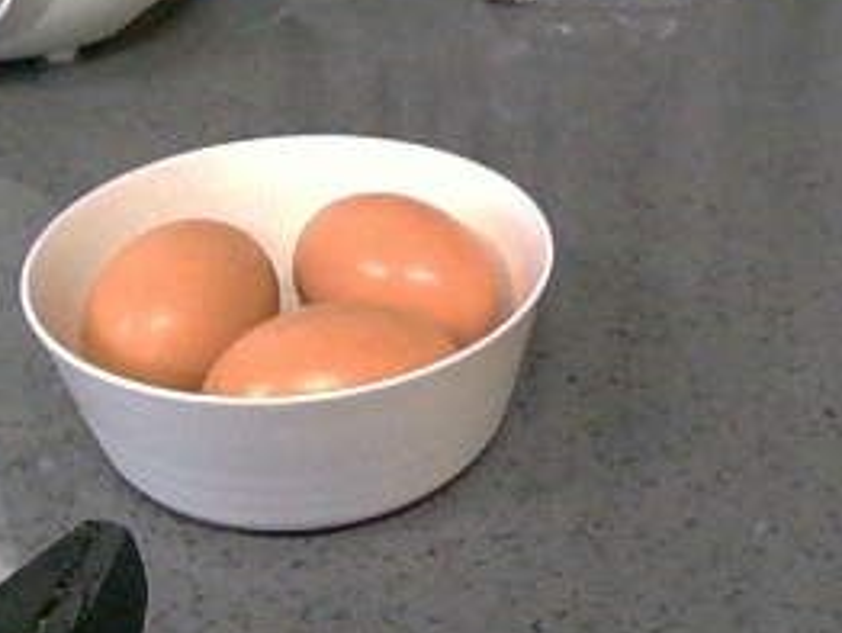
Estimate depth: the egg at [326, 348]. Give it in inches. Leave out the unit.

10.4

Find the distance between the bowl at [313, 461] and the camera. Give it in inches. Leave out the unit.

10.1

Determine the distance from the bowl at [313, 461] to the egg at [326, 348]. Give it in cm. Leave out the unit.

2.3

